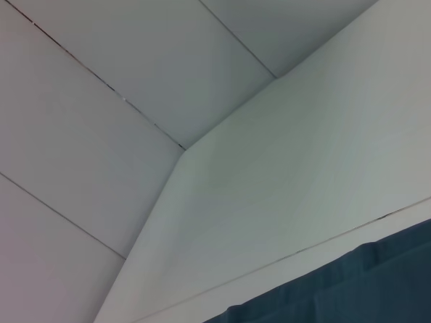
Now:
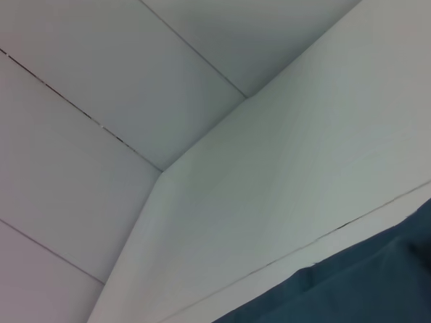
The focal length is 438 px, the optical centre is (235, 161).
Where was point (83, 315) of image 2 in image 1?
[102, 288]
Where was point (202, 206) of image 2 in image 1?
[226, 186]
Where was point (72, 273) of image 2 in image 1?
[94, 246]
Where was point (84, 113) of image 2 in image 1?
[110, 87]
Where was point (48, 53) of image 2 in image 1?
[76, 24]
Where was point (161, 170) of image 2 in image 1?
[184, 148]
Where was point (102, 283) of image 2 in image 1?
[123, 258]
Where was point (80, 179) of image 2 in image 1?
[103, 153]
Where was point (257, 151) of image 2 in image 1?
[287, 134]
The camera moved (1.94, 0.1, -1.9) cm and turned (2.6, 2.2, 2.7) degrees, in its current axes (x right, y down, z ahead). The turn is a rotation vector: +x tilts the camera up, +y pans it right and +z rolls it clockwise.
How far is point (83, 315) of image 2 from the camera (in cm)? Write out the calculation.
In image 1: (102, 288)
Lens distortion: small
Without the rotation = (102, 288) rotated by (-2.6, -2.2, -2.7) degrees = (88, 318)
Parallax in x = 88 - 83 = 5 px, too small to triangulate
Depth ~ 97.9 cm
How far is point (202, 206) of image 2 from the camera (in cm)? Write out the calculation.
In image 1: (226, 186)
Lens distortion: small
Without the rotation = (226, 186) rotated by (-2.6, -2.2, -2.7) degrees = (211, 207)
Parallax in x = 211 - 202 = 9 px, too small to triangulate
Depth ~ 83.2 cm
